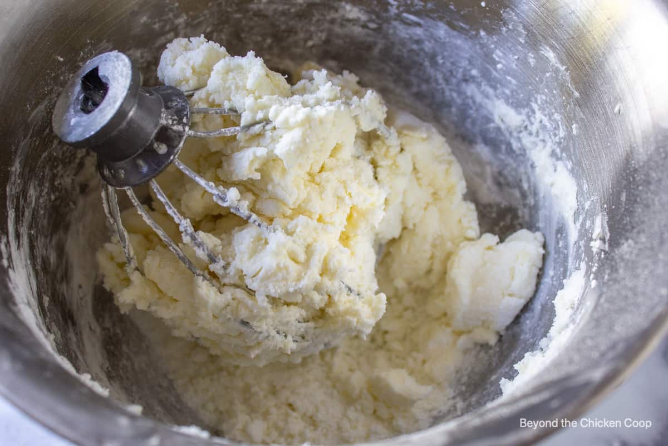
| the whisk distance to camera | 0.328m |
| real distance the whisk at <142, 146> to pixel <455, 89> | 0.171m |
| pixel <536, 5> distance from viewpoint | 0.368m |
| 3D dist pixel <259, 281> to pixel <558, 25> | 0.163m |
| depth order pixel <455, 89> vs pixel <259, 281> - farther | Pixel <455, 89> |
